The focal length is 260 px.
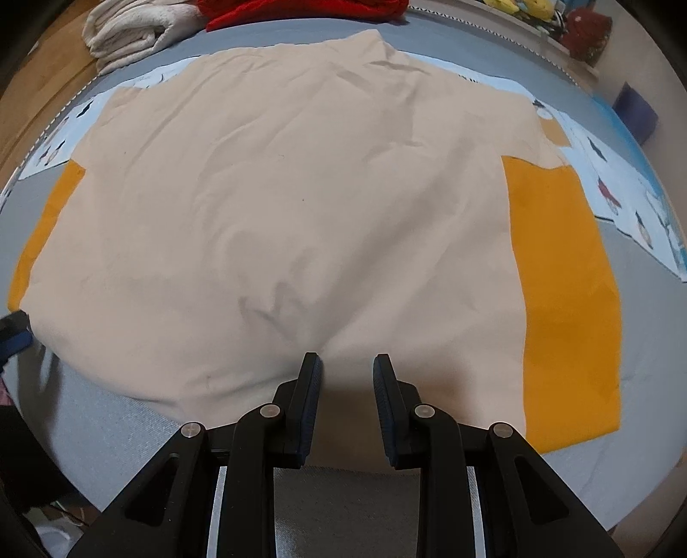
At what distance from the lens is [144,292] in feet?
0.451

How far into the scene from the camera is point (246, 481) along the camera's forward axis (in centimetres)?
4.8

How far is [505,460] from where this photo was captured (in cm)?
5.3

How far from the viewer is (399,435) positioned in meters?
0.067

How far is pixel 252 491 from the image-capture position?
0.045 meters

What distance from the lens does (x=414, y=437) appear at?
0.220 feet

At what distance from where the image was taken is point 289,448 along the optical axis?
0.066 meters

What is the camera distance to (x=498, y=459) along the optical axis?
0.054 meters

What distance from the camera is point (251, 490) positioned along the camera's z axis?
0.150ft
